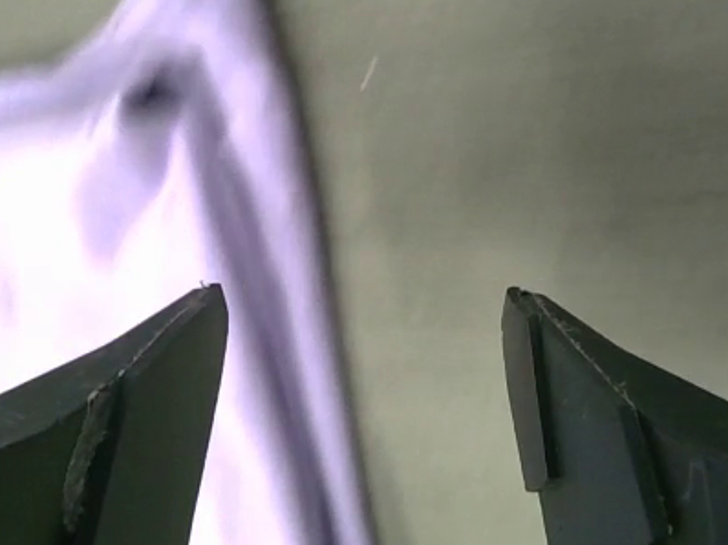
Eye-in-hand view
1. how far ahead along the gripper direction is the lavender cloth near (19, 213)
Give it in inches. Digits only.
2.8
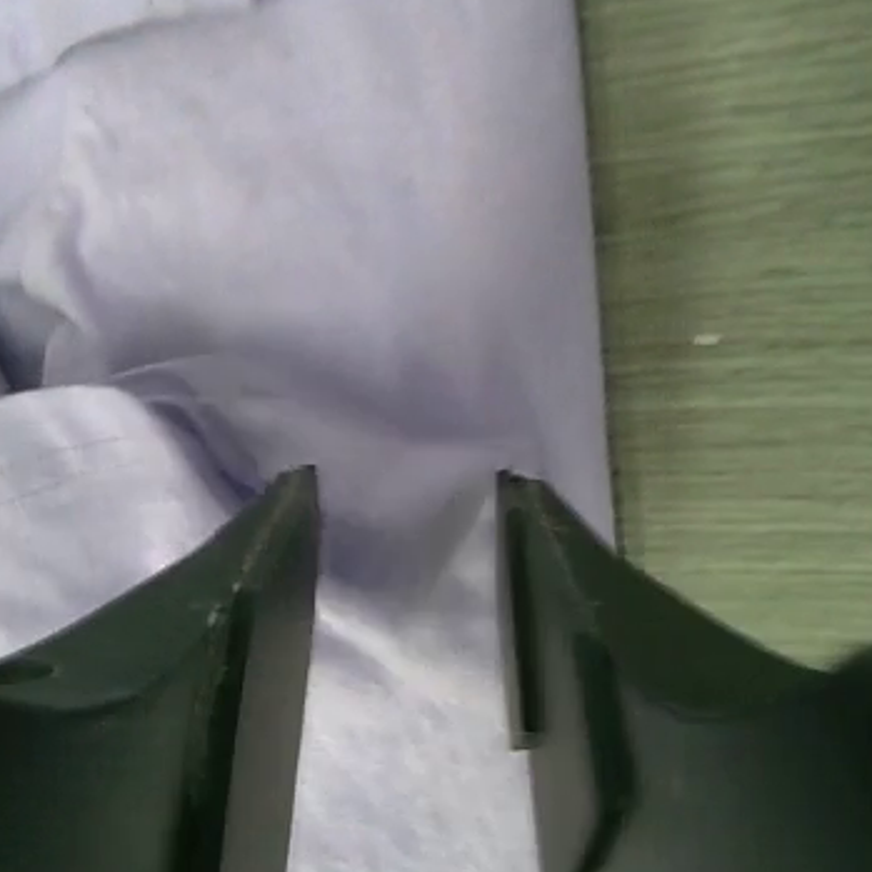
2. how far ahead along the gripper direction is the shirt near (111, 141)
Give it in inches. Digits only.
3.1
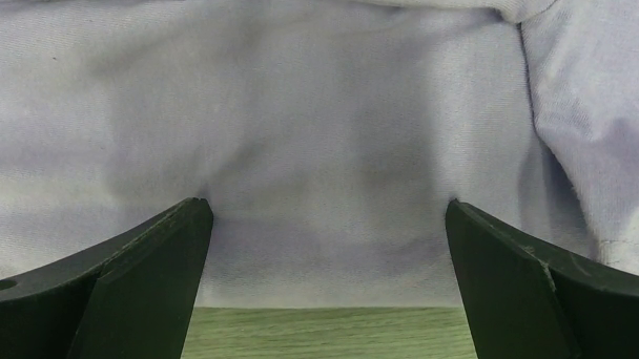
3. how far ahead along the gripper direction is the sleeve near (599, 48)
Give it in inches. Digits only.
1.3
